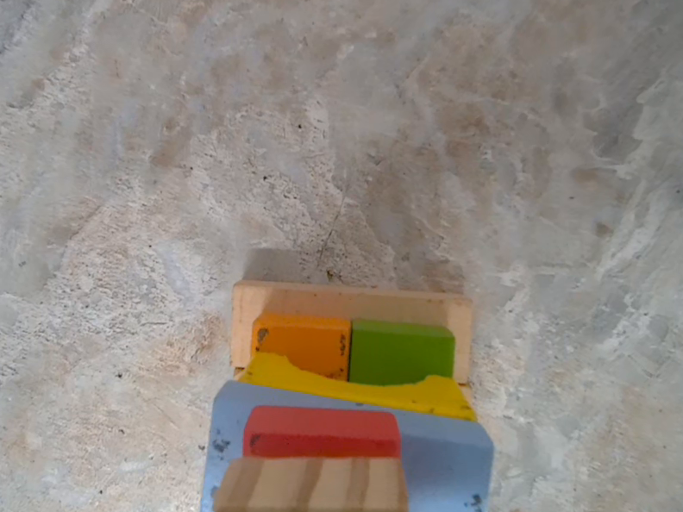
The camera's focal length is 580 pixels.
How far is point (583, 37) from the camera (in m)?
0.188
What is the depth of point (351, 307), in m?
0.180
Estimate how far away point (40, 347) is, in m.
0.203
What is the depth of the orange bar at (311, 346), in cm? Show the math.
Real size ≈ 2.8 cm
Opposite edges: (251, 342), (348, 349)
Apparent size = √((348 − 251)² + (349 − 342)²) = 97 px
Distance = focal length × real size / apparent size = 580 × 2.8 / 97 = 16.7 cm
